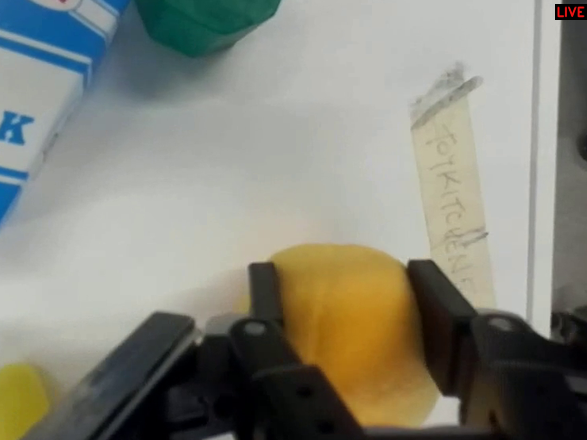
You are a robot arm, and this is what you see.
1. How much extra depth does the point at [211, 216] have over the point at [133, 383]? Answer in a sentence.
Relative to the camera, the point at [211, 216] is deeper than the point at [133, 383] by 99 millimetres.
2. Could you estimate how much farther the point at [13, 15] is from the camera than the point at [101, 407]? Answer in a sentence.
Behind the point at [101, 407], at a greater camera distance, sits the point at [13, 15], by 35 millimetres.
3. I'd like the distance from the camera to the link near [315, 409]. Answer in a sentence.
From the viewpoint of this photo, the link near [315, 409] is 94 millimetres away.
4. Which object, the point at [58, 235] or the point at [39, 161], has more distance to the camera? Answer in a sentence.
Out of the point at [58, 235] and the point at [39, 161], the one further from the camera is the point at [58, 235].
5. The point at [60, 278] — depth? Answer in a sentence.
Seen from the camera, the point at [60, 278] lies at a depth of 187 millimetres.
